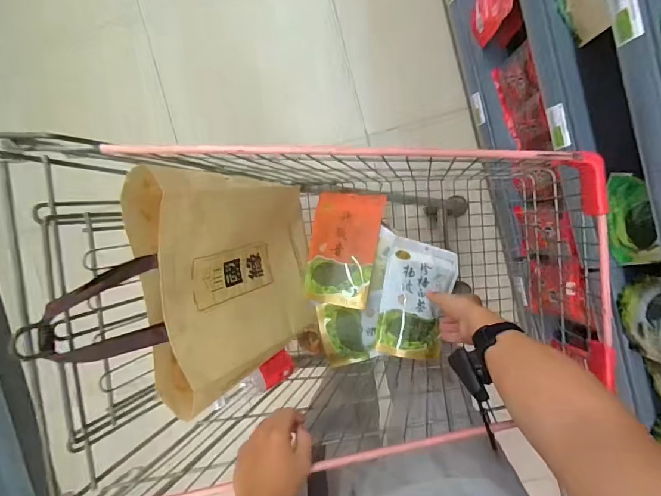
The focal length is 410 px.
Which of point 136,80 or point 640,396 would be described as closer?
point 640,396

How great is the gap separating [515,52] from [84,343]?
1016mm

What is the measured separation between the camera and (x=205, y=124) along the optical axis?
134.9cm

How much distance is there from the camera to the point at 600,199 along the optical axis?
0.52 metres

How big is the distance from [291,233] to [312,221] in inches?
2.44

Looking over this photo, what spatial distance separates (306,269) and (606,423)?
1.876 ft

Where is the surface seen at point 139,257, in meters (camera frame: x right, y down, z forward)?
(-0.264, 0.014, 0.577)

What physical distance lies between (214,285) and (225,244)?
6.8cm

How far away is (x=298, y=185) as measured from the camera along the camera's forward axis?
0.82 meters

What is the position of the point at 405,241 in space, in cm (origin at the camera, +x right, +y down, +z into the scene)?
(14.2, -1.3, 78.6)

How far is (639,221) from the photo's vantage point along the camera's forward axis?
654mm

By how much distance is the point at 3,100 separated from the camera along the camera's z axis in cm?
137.3

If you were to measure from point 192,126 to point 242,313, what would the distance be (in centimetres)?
85.6

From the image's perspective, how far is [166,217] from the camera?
0.55m

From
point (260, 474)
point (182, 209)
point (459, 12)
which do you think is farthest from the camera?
point (459, 12)

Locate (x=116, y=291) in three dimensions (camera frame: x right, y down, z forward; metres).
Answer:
(-0.303, 0.061, 0.593)

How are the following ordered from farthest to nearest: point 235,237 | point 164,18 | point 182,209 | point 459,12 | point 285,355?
1. point 164,18
2. point 459,12
3. point 285,355
4. point 235,237
5. point 182,209

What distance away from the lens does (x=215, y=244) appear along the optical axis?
64.4 cm

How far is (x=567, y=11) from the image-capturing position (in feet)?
2.28

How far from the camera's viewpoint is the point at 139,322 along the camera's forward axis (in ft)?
1.87

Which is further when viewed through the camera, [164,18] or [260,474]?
[164,18]

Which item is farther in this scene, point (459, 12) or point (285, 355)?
point (459, 12)

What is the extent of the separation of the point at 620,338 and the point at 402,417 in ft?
1.93
